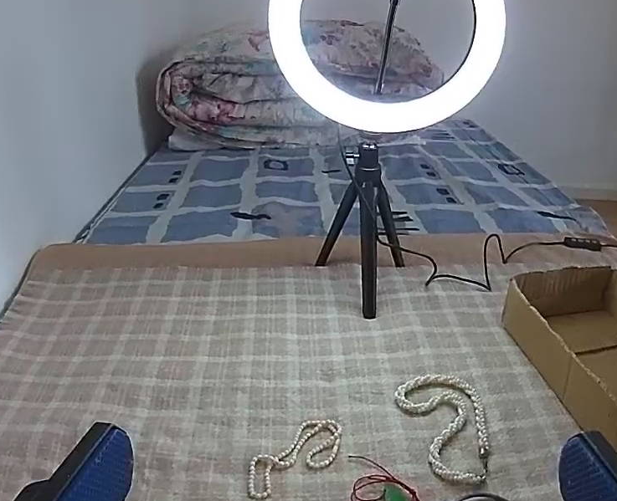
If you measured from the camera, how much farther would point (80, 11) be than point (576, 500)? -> By about 74.4 centimetres.
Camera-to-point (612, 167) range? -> Maybe 190.0 centimetres.
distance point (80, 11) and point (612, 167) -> I get 201.6 centimetres.
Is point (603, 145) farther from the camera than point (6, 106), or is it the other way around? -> I think point (603, 145).
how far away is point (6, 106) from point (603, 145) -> ~206.4 centimetres
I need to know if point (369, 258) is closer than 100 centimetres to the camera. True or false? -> True.
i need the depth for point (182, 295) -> I'd say 64.8 centimetres.
